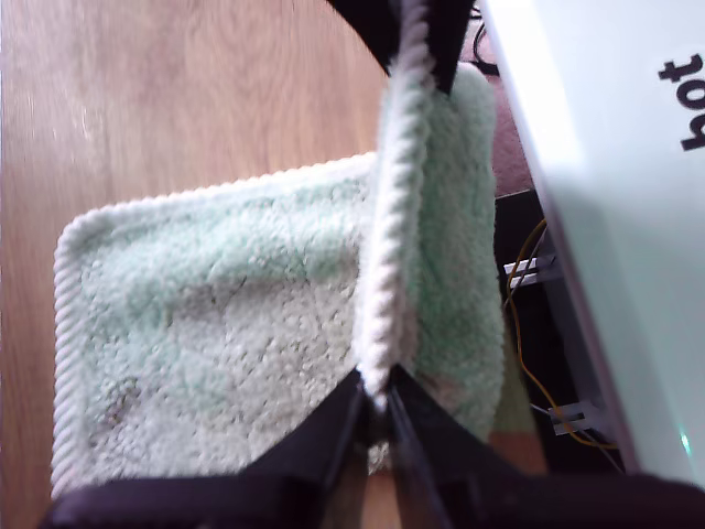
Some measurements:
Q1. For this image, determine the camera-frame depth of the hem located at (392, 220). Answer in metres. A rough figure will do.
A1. About 0.13 metres.

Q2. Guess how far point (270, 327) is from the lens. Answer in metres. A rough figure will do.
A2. Roughly 0.22 metres from the viewpoint.

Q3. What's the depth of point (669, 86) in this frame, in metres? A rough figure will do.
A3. Approximately 0.22 metres.

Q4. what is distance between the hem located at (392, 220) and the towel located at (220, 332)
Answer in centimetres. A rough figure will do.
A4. About 12 centimetres, straight-line.

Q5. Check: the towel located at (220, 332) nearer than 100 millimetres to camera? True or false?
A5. False

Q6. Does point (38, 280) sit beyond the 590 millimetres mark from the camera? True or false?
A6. False

